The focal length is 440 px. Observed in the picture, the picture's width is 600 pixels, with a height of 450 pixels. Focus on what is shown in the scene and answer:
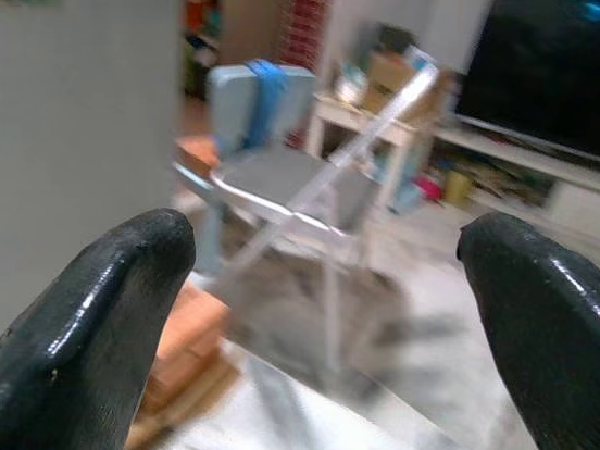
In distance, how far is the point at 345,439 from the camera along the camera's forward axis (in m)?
0.993

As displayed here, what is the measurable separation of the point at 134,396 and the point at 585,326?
7.4 centimetres

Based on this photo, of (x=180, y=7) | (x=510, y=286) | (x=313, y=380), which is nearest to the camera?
(x=510, y=286)

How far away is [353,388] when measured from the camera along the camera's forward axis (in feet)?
3.664

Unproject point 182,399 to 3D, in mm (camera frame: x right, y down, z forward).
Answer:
(-251, 371, 941)

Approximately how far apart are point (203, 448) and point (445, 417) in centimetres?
57.9

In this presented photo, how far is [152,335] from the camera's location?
85mm

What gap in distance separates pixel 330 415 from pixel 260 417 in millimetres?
166

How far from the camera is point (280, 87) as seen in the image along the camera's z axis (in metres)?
1.206

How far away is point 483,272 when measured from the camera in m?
0.094

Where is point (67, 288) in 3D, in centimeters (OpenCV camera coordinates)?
(-3.4, 0.9, 6.4)

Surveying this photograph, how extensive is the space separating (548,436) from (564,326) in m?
0.029

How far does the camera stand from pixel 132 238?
0.076 metres

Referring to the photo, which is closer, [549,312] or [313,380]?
[549,312]

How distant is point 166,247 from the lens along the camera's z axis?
8.6 cm

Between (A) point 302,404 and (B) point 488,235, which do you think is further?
(A) point 302,404

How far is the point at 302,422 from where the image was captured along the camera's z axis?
1011 millimetres

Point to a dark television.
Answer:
[550, 63]
